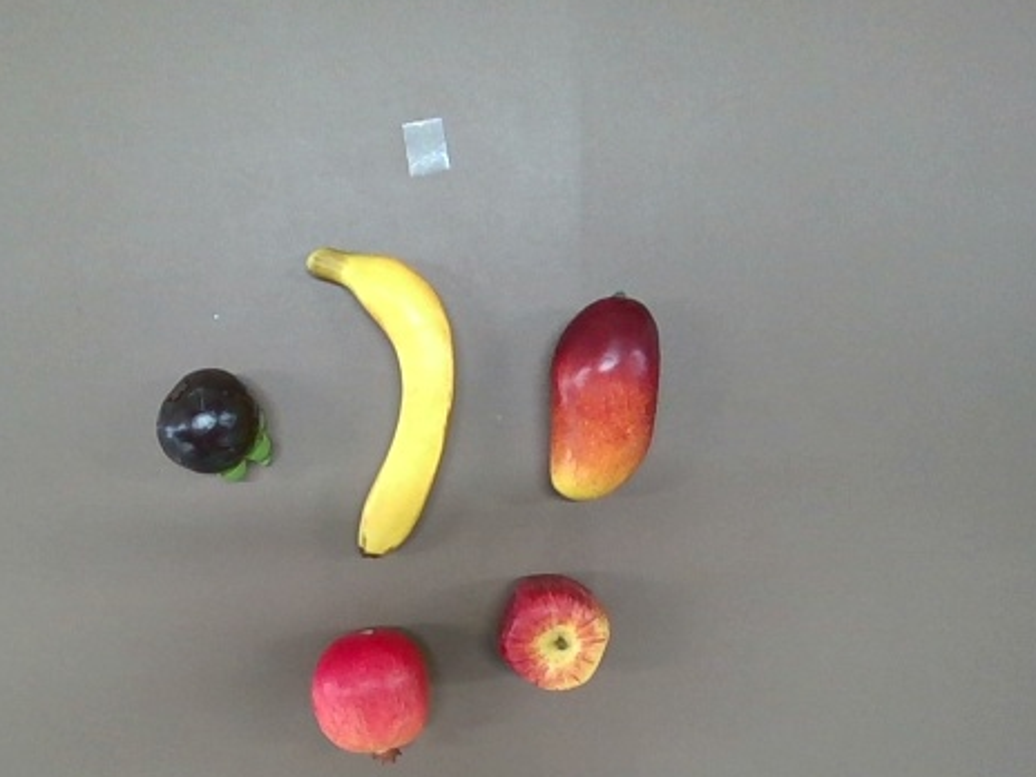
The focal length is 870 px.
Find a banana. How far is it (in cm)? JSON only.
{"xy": [398, 298], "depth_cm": 50.0}
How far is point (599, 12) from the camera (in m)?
0.49
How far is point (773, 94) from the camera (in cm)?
50.4
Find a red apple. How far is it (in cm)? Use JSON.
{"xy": [552, 637], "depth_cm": 51.1}
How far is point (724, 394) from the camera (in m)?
0.55
